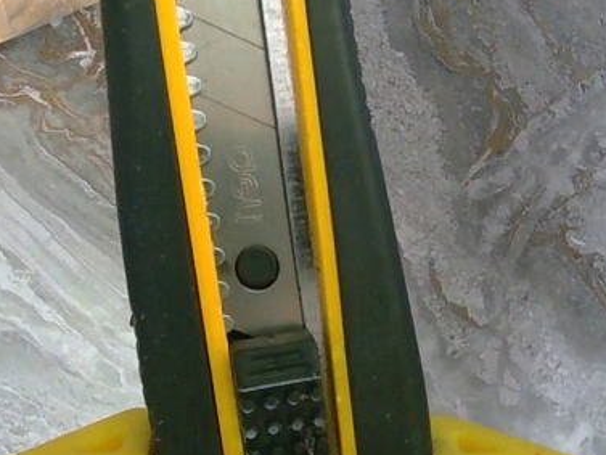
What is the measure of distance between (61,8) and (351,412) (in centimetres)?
20.1

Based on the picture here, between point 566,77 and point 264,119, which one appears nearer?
point 264,119

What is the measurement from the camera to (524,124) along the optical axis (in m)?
0.287

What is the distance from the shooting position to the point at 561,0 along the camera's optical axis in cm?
29.1

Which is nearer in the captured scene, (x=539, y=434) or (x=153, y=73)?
(x=153, y=73)

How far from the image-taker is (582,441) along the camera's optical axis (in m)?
0.304

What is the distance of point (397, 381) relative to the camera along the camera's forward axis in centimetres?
7.6

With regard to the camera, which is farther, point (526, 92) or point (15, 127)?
point (526, 92)

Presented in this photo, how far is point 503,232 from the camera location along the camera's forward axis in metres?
0.286

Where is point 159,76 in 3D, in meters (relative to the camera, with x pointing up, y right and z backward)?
(0.018, -0.017, -0.071)

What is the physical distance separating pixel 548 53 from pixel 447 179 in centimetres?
7.9

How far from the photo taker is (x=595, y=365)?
30.5 centimetres

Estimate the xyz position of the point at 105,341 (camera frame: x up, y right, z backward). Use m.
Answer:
(-0.043, -0.074, -0.233)

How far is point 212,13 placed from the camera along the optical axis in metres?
0.078

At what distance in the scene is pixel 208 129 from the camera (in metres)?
0.079

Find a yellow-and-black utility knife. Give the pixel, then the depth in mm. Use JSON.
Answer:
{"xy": [246, 176], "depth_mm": 80}
